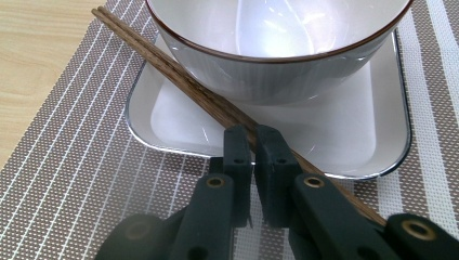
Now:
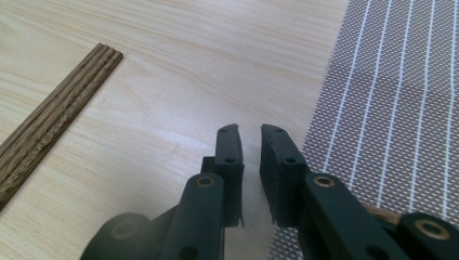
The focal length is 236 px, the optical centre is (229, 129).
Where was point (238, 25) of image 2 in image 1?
[38, 14]
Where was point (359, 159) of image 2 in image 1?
[92, 77]
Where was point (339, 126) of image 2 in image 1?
[85, 62]
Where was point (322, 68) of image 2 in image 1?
[86, 30]
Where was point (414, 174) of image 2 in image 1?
[121, 78]
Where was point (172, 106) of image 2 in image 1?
out of view
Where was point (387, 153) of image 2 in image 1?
[109, 70]
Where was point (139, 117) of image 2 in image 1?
out of view
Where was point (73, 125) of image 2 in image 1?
out of view
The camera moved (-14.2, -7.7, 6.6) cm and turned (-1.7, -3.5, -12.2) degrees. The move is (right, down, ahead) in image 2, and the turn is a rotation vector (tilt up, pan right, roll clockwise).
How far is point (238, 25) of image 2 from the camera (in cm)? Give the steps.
In image 1: (38, 14)
Lens distortion: small
Without the rotation = (38, 14) rotated by (1.7, 3.5, 12.2) degrees = (86, -25)
Disparity in x = 86 - 238 = -152 px
Pixels from centre = 86 - 229 = -143 px
Depth = (focal length · move right - pixels from centre · move ahead) / disparity = (236 · (-14.2) - (-143) · 6.6) / (-152) = (-3351.2 - (-943.8)) / (-152) = -2407.4 / (-152) = 15.8 cm
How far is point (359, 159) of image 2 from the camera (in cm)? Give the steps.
In image 1: (92, 77)
Lens distortion: small
Without the rotation = (92, 77) rotated by (1.7, 3.5, 12.2) degrees = (124, 46)
Disparity in x = 124 - 359 = -235 px
Pixels from centre = 124 - 229 = -105 px
Depth = (focal length · move right - pixels from centre · move ahead) / disparity = (236 · (-14.2) - (-105) · 6.6) / (-235) = (-3351.2 - (-693)) / (-235) = -2658.2 / (-235) = 11.3 cm
